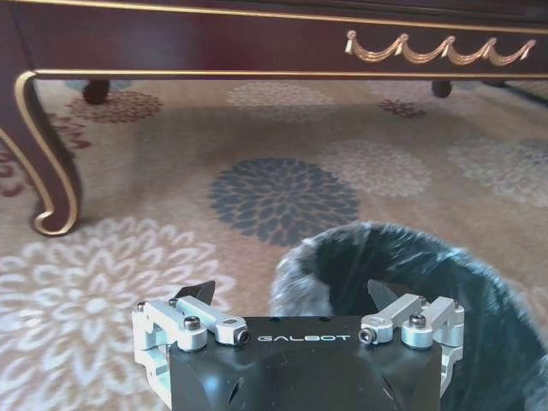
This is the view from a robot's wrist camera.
Estimate the camera's range to the spot at pixel column 341, row 149. (in m) Round it. Reply in plain English.
The distance between the lens and the spot at pixel column 341, row 149 is 1.08 metres.
How much deeper does the spot at pixel column 490, row 128 sit in the image than the spot at pixel column 214, row 216? (in m) Round it. Reply in plain English.
The difference in camera distance, the spot at pixel column 490, row 128 minus the spot at pixel column 214, row 216, is 0.59 metres.
The spot at pixel column 138, row 86 is how far from the camera? (in m) Round it. Reply in plain English.
The distance from the camera to the spot at pixel column 138, row 86 is 1.35 metres.
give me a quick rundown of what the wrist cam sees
The gripper is at the bottom of the frame, next to an open bin lined with a dark plastic bag. Behind it is a dark reddish-brown piece of furniture with gold trim and a curved leg. The floor is a beige carpet with big flower patterns in white, blue-grey and reddish tones.
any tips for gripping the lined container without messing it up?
Pinch the rim and the bag together gently so the thin plastic doesn't tear or slip off.
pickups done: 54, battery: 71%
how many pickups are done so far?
54 pickups are done.
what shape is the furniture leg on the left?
It's a curved S-like leg that ends in a small scroll at the foot.
What's the distance from my viewpoint to the crinkly liner @ column 411, row 274? (in m) Round it. Reply in plain English.
Seen from the camera, the crinkly liner @ column 411, row 274 lies at a depth of 0.37 metres.
